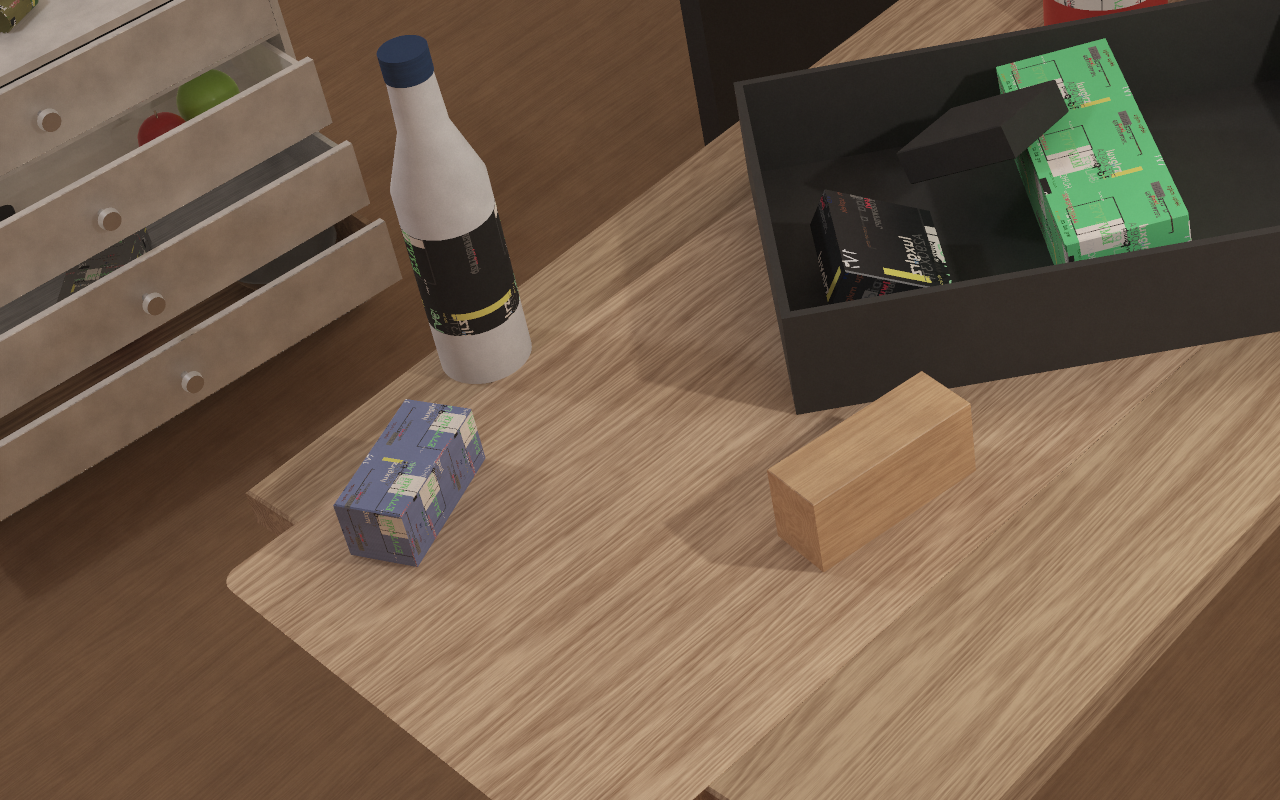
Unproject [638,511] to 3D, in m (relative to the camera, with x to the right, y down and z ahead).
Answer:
(-0.001, 0.065, 1.216)

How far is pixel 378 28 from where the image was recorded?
11.352ft

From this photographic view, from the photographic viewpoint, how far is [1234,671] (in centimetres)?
215.9

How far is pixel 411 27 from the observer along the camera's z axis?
11.301ft

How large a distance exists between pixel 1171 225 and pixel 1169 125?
21.3 centimetres

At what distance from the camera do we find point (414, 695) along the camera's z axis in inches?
44.71

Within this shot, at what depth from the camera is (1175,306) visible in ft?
4.013

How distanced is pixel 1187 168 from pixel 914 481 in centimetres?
35.3

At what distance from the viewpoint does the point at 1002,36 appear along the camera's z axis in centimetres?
139.4

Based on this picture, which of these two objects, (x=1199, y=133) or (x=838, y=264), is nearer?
(x=838, y=264)

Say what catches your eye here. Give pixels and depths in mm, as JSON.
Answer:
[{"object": "box", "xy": [983, 132], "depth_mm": 1282}, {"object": "block", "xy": [872, 470], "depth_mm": 1136}]

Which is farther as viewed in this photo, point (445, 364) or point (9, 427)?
point (9, 427)

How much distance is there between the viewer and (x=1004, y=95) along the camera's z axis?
133.6cm

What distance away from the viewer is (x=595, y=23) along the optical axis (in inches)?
132.16

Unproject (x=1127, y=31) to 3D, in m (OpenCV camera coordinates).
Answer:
(0.327, -0.247, 1.396)

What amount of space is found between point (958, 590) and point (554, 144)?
2.063m

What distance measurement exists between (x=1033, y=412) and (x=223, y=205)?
169.5cm

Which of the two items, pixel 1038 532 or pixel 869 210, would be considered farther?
pixel 869 210
